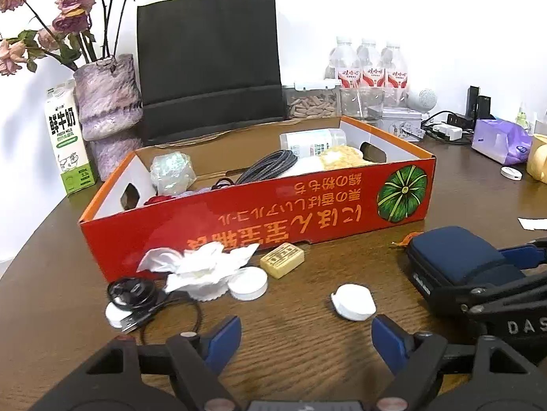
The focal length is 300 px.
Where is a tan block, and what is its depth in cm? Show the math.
Location: (282, 260)
Edges: (265, 271), (300, 248)
Span in pixels = sqrt((300 - 265)^2 + (271 - 248)^2) = 42 px
Physical span: about 3.6 cm
Depth = focal length * physical span / span in pixels = 300 * 3.6 / 42 = 25.7 cm
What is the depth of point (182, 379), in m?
0.07
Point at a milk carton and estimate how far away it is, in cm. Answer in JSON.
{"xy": [67, 141], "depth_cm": 41.4}
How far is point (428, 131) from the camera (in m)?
0.62
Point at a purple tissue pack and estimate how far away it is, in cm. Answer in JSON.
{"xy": [503, 141], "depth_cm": 45.6}
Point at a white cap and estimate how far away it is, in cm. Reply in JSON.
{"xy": [248, 284], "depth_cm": 21.8}
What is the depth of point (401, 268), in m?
0.24
